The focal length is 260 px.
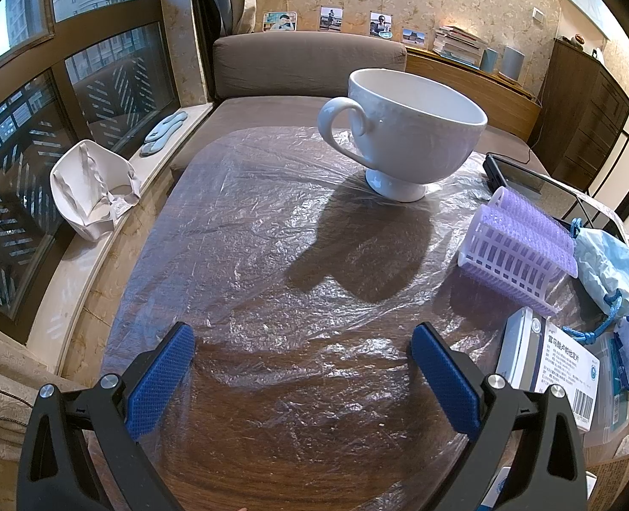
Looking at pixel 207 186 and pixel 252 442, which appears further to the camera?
pixel 207 186

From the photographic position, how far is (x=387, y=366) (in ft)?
0.345

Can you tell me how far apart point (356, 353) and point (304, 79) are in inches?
52.07

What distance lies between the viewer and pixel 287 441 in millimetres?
85

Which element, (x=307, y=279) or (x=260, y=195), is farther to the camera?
(x=260, y=195)

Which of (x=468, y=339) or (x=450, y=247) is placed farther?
(x=450, y=247)

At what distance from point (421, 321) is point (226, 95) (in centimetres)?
146.4

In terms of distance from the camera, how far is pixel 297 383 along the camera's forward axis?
0.329 ft

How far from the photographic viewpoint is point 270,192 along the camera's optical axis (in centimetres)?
16.6

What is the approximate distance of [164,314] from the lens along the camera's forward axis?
0.371ft

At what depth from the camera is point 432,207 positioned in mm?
166

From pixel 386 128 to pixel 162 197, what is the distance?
1.027 metres

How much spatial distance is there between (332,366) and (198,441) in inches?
2.66

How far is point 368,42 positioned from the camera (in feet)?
2.939

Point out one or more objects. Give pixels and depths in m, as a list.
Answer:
- table [304,468]: 0.079 m
- plastic sheet [261,241]: 0.142 m

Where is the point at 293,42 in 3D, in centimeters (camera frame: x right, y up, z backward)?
(-8.7, 99.9, -92.3)

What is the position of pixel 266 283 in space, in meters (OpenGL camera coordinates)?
(-0.024, -0.014, -0.127)

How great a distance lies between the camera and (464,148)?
0.112 meters
